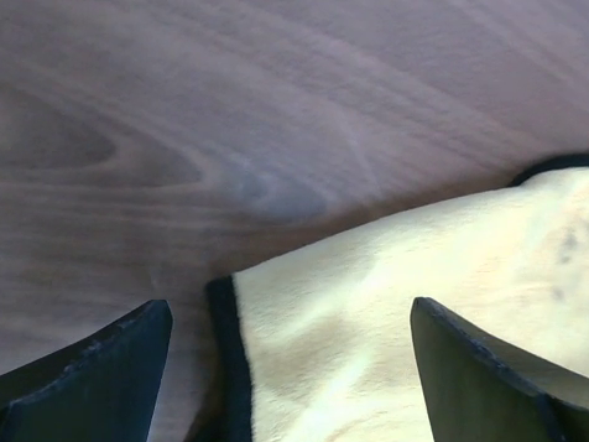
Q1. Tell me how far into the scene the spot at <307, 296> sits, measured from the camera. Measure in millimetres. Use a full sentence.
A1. From where the picture was taken, the spot at <307, 296> is about 172 millimetres away.

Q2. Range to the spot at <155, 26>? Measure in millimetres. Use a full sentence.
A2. The spot at <155, 26> lies at roughly 143 millimetres from the camera.

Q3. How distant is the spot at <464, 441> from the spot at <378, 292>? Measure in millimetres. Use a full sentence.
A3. As the crow flies, the spot at <378, 292> to the spot at <464, 441> is 92 millimetres.

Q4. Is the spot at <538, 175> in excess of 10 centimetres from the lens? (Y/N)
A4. Y

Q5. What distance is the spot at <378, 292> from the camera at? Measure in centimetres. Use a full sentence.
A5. The z-distance from the camera to the spot at <378, 292> is 19.1 centimetres.

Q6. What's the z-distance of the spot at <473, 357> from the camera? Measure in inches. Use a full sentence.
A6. The z-distance from the camera to the spot at <473, 357> is 3.8 inches.

